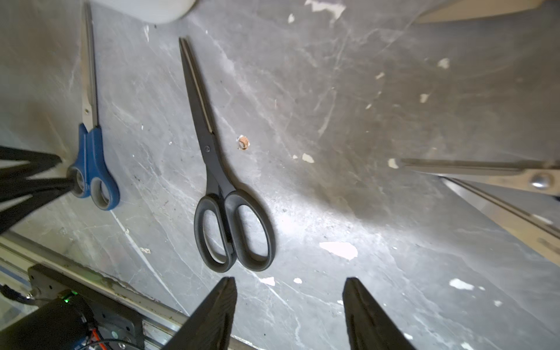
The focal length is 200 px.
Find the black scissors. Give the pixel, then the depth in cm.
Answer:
[212, 151], 15.3 cm

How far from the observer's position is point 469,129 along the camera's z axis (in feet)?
0.362

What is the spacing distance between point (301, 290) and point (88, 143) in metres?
0.241

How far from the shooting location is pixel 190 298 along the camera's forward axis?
0.205m

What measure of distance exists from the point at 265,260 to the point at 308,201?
0.063 meters

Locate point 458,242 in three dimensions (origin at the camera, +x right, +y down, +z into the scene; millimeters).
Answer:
(108, 39, 124)

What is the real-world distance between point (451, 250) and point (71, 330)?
394 millimetres

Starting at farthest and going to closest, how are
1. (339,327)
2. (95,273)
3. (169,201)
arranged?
(95,273), (169,201), (339,327)

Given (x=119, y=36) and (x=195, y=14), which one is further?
(x=119, y=36)

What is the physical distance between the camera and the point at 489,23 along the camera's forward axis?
0.325 feet

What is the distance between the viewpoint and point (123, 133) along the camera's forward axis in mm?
186

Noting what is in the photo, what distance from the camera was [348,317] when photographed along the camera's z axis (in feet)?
0.293

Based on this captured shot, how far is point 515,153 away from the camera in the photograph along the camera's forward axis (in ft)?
0.350

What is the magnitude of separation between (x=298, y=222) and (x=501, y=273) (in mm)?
128

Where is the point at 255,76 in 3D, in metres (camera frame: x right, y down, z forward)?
(-0.021, -0.065, 0.138)

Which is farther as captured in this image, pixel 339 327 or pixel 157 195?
pixel 157 195

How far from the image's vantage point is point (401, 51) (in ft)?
0.366

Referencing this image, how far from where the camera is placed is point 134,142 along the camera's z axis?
184mm
